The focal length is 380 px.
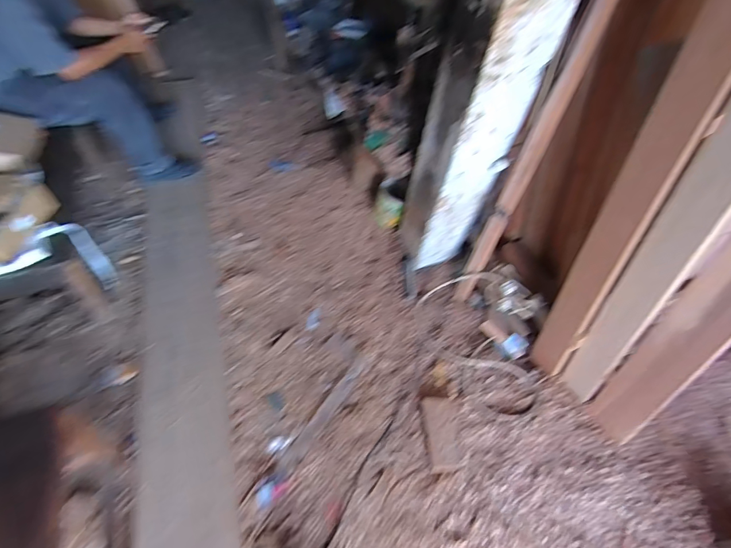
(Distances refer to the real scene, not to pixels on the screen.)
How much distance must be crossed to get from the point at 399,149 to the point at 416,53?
0.364 m

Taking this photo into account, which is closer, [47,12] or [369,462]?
[369,462]

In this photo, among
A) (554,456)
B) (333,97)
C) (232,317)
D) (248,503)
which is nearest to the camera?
(248,503)

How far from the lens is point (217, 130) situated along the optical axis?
2.338 meters

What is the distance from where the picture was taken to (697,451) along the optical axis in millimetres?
1313

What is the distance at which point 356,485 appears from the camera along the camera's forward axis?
1233mm

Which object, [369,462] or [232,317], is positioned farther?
[232,317]

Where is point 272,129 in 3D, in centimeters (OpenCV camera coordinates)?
(-55.0, -85.5, 226.9)

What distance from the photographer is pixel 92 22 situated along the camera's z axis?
5.158 ft

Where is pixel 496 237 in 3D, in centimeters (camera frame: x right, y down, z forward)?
(50.8, -14.4, 149.1)

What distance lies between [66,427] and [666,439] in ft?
5.959

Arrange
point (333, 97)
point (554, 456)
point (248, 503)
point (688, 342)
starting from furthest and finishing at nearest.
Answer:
1. point (333, 97)
2. point (554, 456)
3. point (248, 503)
4. point (688, 342)

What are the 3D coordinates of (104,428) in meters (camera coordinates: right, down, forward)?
(-0.841, 0.499, 1.241)

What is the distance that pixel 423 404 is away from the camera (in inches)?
53.83

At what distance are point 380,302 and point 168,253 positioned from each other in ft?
3.042

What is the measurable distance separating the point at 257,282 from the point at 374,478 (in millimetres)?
872

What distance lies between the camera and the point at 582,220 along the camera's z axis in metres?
1.481

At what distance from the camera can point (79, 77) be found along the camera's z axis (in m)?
1.471

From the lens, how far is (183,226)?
70.00 inches

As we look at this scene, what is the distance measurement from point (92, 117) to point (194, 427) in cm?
134.4

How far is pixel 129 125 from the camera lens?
1724 mm

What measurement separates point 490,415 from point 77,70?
1.993 metres

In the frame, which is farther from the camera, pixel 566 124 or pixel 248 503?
pixel 566 124
